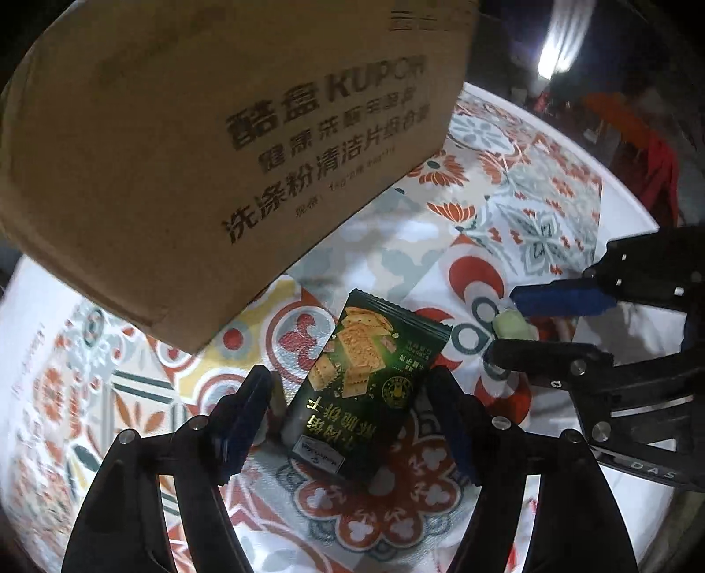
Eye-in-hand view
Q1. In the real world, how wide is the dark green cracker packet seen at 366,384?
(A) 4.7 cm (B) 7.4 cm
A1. (A) 4.7 cm

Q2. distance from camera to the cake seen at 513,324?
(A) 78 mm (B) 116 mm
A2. (B) 116 mm

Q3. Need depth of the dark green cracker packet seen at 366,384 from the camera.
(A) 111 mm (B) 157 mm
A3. (A) 111 mm

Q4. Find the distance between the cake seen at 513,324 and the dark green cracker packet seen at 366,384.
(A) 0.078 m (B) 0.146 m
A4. (A) 0.078 m

